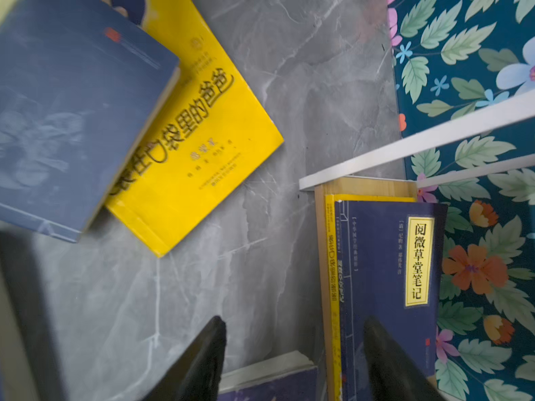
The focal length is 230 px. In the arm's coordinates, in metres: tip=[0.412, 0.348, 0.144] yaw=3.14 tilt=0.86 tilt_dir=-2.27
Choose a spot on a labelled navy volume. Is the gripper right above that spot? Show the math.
Labelled navy volume: pixel (387, 268)
Where the gripper would land: (288, 326)
Gap right in the picture ≈ 0.158 m
Gap up in the picture ≈ 0.003 m
Picture right, in the arm's axes = (cos(yaw), sin(yaw)) = (cos(3.14), sin(3.14)) = (-1.000, 0.002)
Picture up, in the arm's axes = (-sin(yaw), cos(yaw)) = (-0.002, -1.000)
Move = gap right · picture right + gap up · picture up = 0.158 · (-1.000, 0.002) + 0.003 · (-0.002, -1.000) = (-0.158, -0.003) m
Goal = tip + move = (0.412, 0.348) + (-0.158, -0.003) = (0.254, 0.345) m
Distance to move = √((-0.158)² + (-0.003)²) = 0.158 m
Lined up (within 0.02 m)? 0.158 ≥ 0.02, so no
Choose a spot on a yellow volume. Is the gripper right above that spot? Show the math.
Yellow volume: pixel (331, 263)
Where the gripper would land: (288, 326)
Gap right in the picture ≈ 0.111 m
Gap up in the picture ≈ 0.008 m
Picture right, in the arm's axes = (cos(yaw), sin(yaw)) = (cos(3.14), sin(3.14)) = (-1.000, 0.002)
Picture up, in the arm's axes = (-sin(yaw), cos(yaw)) = (-0.002, -1.000)
Move = gap right · picture right + gap up · picture up = 0.111 · (-1.000, 0.002) + 0.008 · (-0.002, -1.000) = (-0.111, -0.008) m
Goal = tip + move = (0.412, 0.348) + (-0.111, -0.008) = (0.301, 0.340) m
Distance to move = √((-0.111)² + (-0.008)²) = 0.111 m
Lined up (within 0.02 m)? 0.111 ≥ 0.02, so no
